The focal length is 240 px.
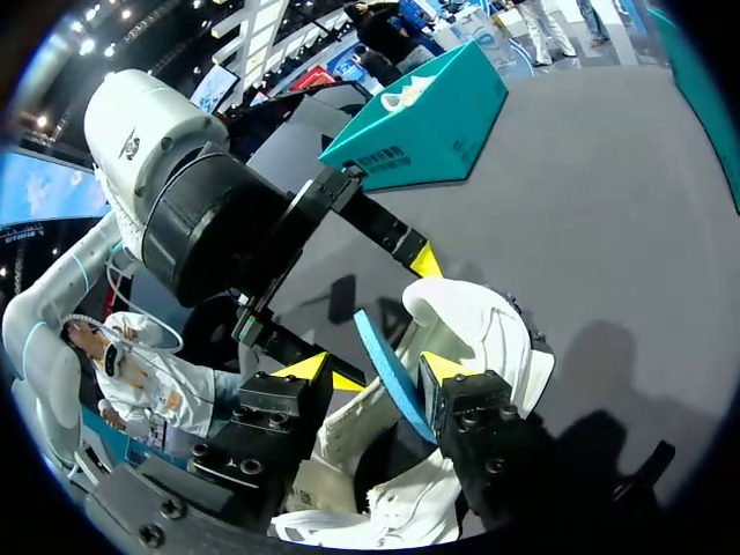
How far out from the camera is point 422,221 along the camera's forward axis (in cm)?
36.7

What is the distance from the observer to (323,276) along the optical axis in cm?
51.3

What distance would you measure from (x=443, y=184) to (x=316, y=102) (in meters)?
0.491

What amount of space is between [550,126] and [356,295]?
410 millimetres

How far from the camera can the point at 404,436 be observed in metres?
0.192

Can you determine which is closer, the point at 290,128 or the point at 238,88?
the point at 290,128

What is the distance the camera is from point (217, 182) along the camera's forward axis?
7.3 centimetres

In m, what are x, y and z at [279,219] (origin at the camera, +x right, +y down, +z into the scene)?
(-0.055, -0.027, 0.131)

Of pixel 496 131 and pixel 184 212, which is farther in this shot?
pixel 496 131

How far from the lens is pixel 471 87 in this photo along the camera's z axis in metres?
0.312

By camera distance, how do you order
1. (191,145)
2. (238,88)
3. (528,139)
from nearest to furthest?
(191,145) → (528,139) → (238,88)

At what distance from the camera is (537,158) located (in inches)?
9.85

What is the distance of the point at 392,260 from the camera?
367mm

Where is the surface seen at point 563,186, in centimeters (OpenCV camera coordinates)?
(21.1, -8.9, 20.5)

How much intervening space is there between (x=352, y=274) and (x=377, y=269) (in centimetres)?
6.7

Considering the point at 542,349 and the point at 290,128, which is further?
the point at 290,128

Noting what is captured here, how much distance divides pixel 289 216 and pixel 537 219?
23.8 centimetres

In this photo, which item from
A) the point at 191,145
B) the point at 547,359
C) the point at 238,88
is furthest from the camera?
the point at 238,88

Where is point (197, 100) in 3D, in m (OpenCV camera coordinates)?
(-3.897, -3.637, 3.327)

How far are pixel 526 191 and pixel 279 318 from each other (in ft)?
1.918

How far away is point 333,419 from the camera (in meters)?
0.128

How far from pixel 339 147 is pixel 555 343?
1.581 ft

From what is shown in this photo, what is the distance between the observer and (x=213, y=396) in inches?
33.71
